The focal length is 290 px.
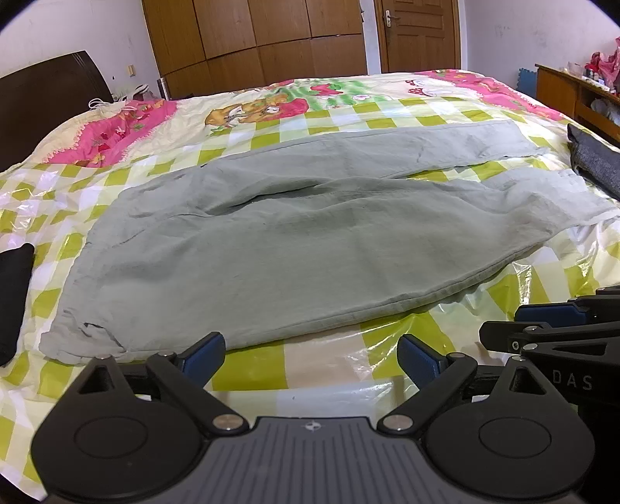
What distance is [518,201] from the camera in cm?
27.9

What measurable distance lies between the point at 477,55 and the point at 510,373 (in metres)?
3.26

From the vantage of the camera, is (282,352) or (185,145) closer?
(282,352)

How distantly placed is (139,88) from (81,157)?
3.301ft

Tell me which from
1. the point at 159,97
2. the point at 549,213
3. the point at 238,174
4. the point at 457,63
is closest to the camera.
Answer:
the point at 549,213

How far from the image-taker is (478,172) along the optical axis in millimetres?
342

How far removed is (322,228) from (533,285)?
203 mm

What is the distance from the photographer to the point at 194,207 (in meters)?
0.33

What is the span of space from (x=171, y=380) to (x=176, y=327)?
0.536ft

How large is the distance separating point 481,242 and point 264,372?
22.4 cm

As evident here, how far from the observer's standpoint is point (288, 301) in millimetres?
224

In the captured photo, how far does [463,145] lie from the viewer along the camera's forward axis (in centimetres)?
39.9

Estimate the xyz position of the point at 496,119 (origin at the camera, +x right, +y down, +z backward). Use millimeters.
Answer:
(378, -307, -446)

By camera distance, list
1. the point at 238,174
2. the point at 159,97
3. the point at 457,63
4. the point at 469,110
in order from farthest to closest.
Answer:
1. the point at 457,63
2. the point at 159,97
3. the point at 469,110
4. the point at 238,174

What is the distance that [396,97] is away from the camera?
1.946 feet

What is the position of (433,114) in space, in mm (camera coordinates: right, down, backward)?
(250, -321, -502)

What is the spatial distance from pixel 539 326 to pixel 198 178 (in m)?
0.42

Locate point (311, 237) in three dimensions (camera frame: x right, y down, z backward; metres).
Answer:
(-0.001, -0.030, -0.273)

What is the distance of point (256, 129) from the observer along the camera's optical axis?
560 mm

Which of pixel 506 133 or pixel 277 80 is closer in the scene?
pixel 506 133

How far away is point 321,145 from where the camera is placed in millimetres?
437

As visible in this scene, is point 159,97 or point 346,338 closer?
point 346,338

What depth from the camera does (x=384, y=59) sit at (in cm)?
221.6
